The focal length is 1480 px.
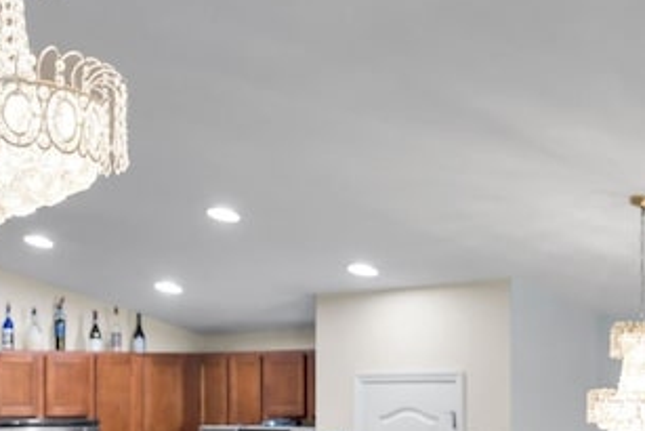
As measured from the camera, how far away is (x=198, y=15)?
479 centimetres

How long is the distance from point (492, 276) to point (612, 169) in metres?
2.02

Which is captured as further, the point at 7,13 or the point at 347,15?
the point at 347,15

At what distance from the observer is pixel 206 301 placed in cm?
914

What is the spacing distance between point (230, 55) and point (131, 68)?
18.8 inches

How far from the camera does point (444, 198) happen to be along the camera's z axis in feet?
20.8

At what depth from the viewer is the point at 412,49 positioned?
4734 mm

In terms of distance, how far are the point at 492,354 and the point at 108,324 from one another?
3.11m

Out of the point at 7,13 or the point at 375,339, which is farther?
the point at 375,339

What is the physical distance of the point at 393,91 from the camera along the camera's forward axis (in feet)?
16.9

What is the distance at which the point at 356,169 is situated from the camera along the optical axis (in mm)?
6126

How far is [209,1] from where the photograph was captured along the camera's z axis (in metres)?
4.65

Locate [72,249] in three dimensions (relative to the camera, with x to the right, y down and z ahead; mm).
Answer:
(-1410, 191, 8424)

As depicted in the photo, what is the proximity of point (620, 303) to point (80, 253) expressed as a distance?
3.04 m

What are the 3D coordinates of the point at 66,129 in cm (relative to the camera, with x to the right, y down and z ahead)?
(-43, -15, 253)

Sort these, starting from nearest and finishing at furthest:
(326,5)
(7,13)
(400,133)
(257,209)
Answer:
(7,13)
(326,5)
(400,133)
(257,209)

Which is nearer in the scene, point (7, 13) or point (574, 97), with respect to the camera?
point (7, 13)

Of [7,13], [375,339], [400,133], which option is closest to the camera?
[7,13]

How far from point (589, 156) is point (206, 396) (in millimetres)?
4747

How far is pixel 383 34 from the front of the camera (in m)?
4.66

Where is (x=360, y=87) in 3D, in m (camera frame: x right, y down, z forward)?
(0.13, -0.45, 5.17)

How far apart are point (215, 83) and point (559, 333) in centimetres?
314

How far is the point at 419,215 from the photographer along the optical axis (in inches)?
261
